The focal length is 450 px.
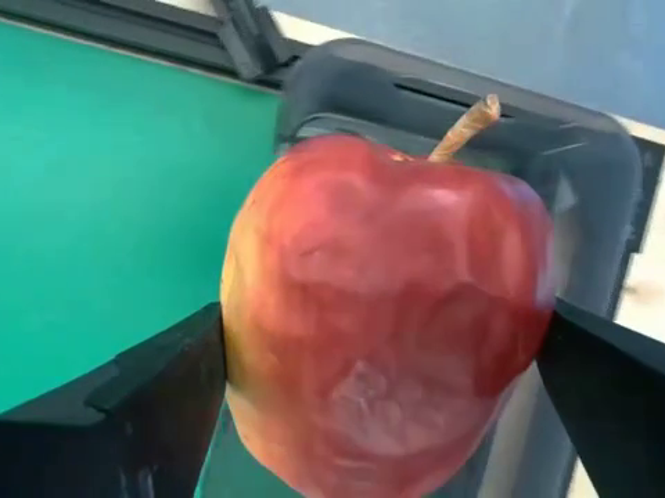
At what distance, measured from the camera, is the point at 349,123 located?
0.216m

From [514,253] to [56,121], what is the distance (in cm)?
21.8

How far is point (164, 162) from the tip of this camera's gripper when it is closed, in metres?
0.158

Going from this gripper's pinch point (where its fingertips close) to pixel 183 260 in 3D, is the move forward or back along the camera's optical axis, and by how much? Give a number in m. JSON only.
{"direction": "forward", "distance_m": 0.119}

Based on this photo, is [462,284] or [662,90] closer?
[462,284]

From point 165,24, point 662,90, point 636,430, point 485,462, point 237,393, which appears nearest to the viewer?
point 636,430

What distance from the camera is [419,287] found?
7.9cm

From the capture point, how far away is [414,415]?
0.086m

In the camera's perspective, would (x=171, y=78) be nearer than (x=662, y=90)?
Yes

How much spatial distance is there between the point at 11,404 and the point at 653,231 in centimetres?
37.2

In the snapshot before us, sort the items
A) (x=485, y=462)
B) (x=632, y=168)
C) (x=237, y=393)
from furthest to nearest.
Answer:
(x=485, y=462), (x=632, y=168), (x=237, y=393)

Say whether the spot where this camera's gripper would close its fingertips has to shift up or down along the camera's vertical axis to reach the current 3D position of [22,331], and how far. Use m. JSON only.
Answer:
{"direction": "down", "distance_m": 0.022}

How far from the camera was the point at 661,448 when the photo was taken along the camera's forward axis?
0.068 meters

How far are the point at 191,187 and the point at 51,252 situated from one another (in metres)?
0.074

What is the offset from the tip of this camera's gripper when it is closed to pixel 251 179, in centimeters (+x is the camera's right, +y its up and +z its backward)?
(-5.1, 5.4, -12.0)

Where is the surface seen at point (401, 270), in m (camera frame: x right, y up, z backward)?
(0.012, -0.004, -0.078)

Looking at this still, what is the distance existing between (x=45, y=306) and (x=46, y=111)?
9.4 centimetres

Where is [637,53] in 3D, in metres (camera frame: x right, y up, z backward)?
(0.640, 0.411, -0.933)

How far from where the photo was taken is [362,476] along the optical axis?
0.091 meters

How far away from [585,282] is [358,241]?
7.46 inches

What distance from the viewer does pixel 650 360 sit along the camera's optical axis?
71mm

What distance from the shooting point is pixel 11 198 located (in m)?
0.211

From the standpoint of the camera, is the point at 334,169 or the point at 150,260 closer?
the point at 334,169

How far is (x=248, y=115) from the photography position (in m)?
0.226

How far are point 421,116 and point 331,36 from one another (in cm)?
6.0

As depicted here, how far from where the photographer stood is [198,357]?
8.5 centimetres

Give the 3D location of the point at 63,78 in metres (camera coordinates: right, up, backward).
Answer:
(-0.128, 0.081, -0.210)
